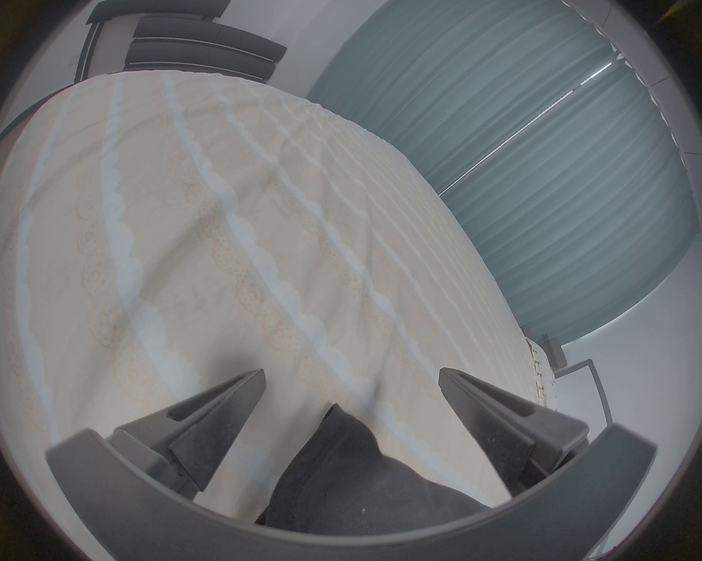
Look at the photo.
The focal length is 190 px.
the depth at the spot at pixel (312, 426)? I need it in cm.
Roughly 8.8 cm.

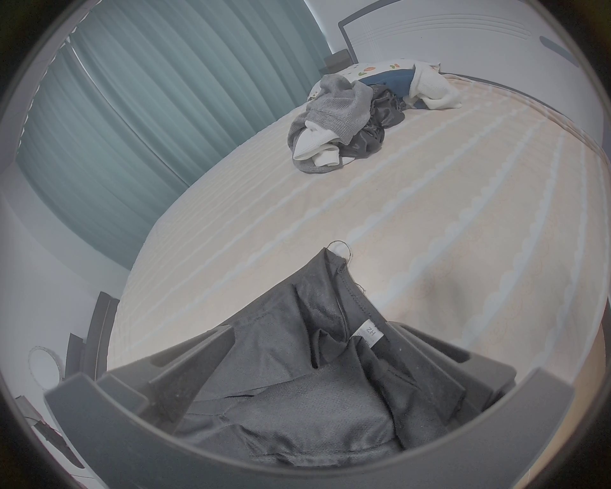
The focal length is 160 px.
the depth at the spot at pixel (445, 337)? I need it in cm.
Roughly 9.7 cm.

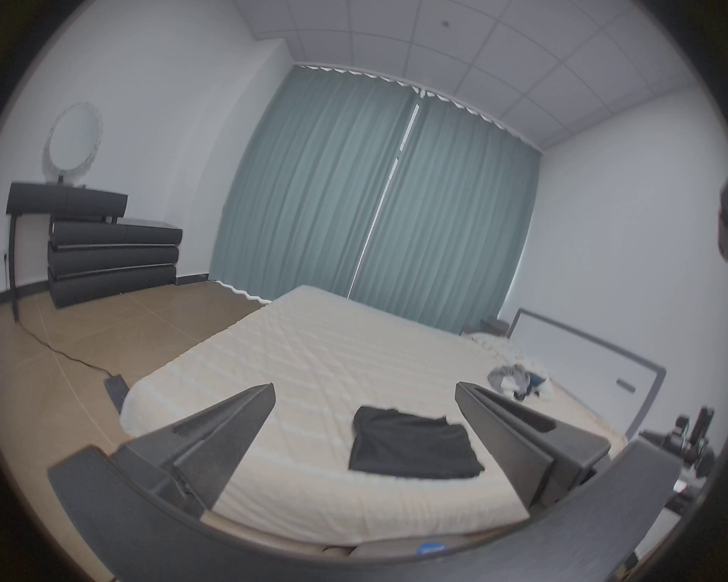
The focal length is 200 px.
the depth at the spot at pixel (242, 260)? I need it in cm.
Roughly 191.5 cm.

